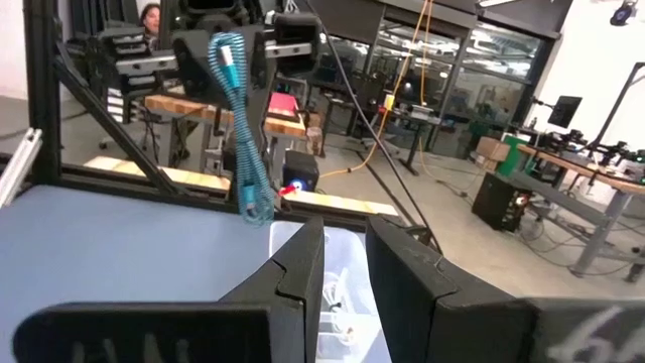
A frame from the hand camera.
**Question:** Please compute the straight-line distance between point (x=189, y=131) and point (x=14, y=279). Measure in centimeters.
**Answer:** 155.4 centimeters.

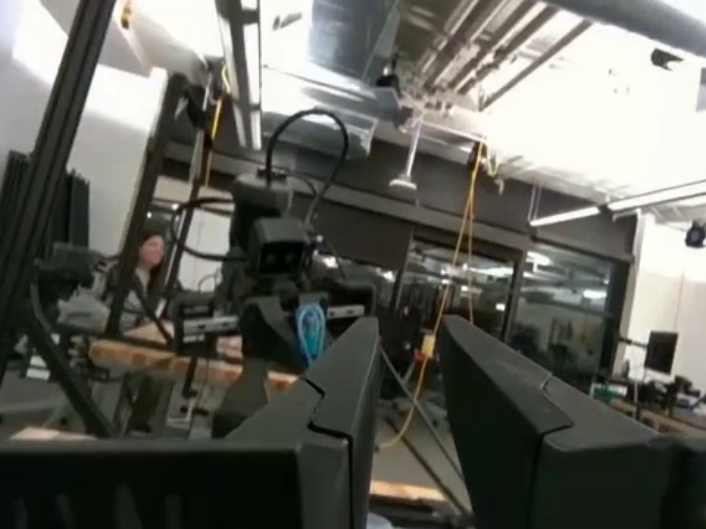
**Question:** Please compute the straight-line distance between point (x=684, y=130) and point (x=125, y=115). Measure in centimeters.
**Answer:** 456.5 centimeters.

